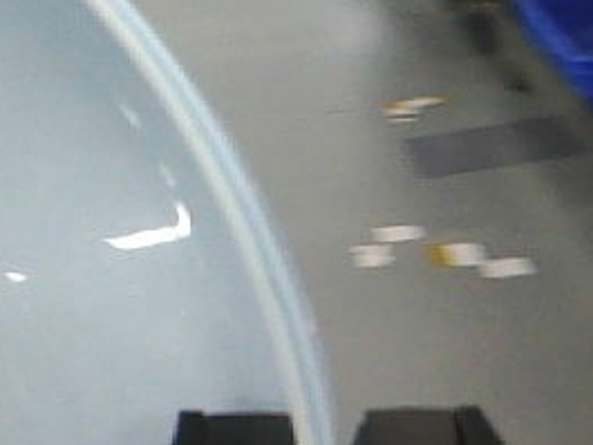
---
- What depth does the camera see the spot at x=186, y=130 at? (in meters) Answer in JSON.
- {"estimate_m": 0.13}
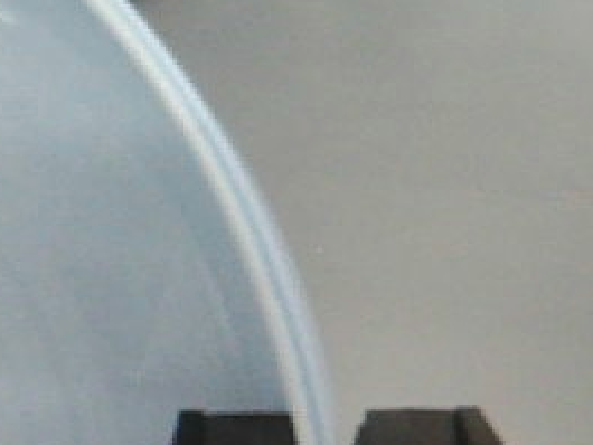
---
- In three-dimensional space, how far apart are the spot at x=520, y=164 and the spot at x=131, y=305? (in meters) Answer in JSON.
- {"estimate_m": 2.00}
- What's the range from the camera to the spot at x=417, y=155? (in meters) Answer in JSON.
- {"estimate_m": 2.17}
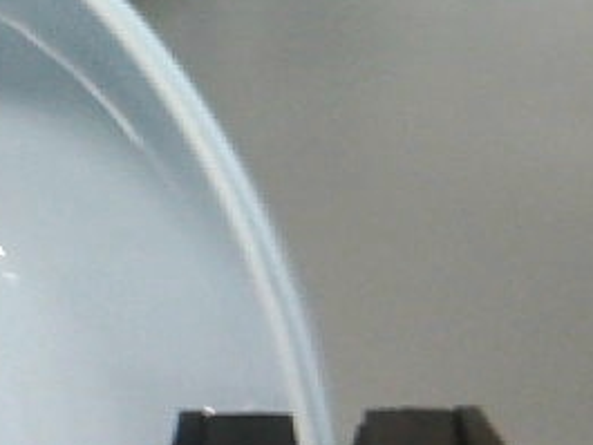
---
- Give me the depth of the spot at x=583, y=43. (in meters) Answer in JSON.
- {"estimate_m": 2.49}
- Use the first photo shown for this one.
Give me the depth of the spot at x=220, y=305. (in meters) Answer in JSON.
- {"estimate_m": 0.15}
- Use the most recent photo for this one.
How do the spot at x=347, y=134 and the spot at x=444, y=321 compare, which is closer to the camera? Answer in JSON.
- {"estimate": "spot at x=444, y=321"}
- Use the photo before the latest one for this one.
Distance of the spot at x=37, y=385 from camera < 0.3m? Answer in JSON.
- {"estimate": true}
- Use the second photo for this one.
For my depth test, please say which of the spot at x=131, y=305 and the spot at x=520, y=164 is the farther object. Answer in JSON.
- {"estimate": "spot at x=520, y=164"}
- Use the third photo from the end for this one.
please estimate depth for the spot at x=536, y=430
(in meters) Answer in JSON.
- {"estimate_m": 1.52}
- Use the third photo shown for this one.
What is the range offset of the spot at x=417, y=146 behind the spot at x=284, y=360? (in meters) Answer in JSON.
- {"estimate_m": 2.06}
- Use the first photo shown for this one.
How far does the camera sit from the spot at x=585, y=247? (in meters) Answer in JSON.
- {"estimate_m": 1.87}
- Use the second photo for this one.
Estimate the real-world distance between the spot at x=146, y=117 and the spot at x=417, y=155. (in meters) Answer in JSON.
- {"estimate_m": 2.06}
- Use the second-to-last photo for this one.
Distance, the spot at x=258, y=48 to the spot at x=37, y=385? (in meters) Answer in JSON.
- {"estimate_m": 2.62}
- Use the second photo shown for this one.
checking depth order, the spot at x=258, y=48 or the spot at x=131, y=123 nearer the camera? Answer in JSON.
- {"estimate": "spot at x=131, y=123"}
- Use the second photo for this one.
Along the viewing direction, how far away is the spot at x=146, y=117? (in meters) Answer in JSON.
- {"estimate_m": 0.13}
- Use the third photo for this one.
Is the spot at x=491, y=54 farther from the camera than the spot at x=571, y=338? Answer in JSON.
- {"estimate": true}
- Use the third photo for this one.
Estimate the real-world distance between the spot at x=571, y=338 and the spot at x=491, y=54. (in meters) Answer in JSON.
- {"estimate_m": 1.03}
